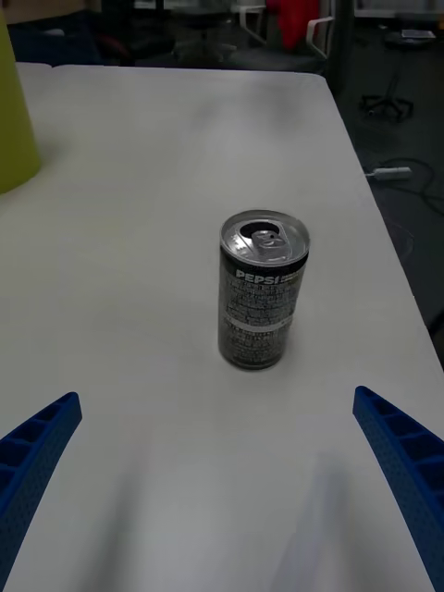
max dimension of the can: 112 millimetres
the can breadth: 50 millimetres
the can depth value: 207 millimetres
